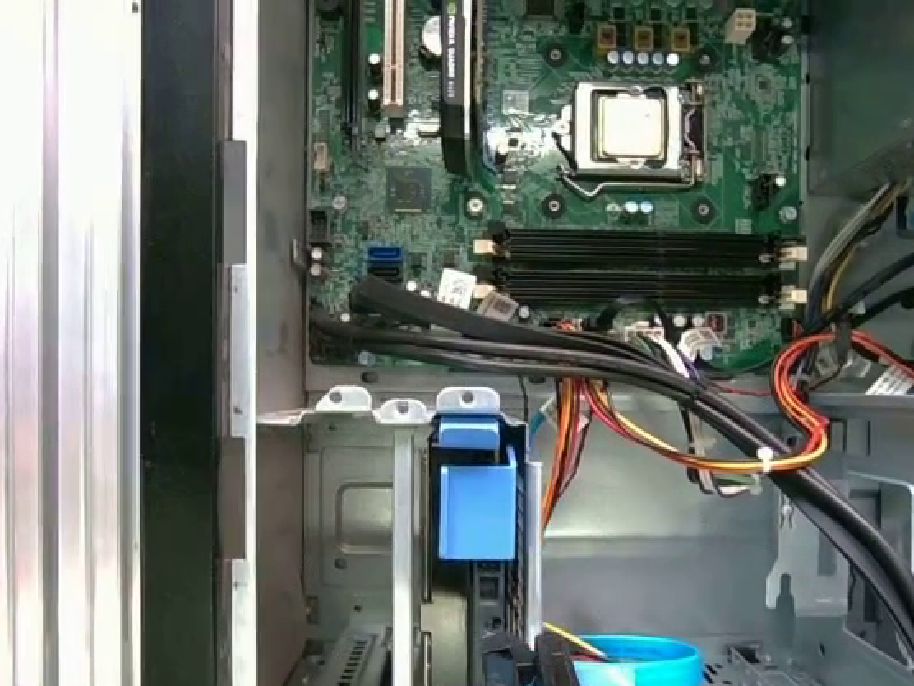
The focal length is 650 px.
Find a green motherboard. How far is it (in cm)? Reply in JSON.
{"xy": [385, 193], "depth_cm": 31.9}
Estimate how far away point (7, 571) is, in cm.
33.1
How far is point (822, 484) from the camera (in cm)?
24.1
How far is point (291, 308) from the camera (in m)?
0.296
